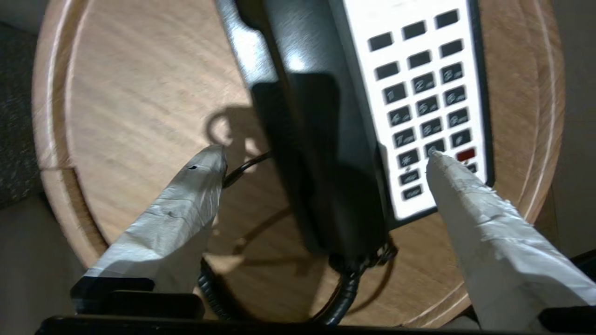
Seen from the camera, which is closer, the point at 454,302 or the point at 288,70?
the point at 288,70

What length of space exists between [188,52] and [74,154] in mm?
110

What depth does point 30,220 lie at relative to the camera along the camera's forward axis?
0.437m

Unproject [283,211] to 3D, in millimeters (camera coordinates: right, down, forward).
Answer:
(-13, 32, 245)

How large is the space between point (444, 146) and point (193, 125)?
0.177 metres

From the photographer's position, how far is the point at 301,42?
0.149m

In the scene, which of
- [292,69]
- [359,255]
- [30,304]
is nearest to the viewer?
[292,69]

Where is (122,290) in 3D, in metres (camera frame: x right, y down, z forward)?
(-0.041, 0.027, 0.069)

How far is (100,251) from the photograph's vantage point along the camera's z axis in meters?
0.224

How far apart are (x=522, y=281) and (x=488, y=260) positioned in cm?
1.3

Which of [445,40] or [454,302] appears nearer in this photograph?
[445,40]

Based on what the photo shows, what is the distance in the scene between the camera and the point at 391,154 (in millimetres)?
194

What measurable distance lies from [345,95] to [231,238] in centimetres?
15.4

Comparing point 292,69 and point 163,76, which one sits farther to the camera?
point 163,76

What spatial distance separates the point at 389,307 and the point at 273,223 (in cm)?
14.0

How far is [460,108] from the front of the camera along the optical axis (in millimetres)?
189

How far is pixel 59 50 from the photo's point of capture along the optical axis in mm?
202

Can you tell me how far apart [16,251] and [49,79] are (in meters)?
0.330

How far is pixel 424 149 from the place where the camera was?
19.6cm

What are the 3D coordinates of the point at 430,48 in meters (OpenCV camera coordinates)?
(0.075, -0.071, 0.172)

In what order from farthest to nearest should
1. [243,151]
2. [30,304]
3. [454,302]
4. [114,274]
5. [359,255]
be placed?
1. [30,304]
2. [454,302]
3. [243,151]
4. [359,255]
5. [114,274]

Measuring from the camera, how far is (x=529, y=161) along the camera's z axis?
0.257m

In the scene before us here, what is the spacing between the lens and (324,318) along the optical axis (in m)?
0.261
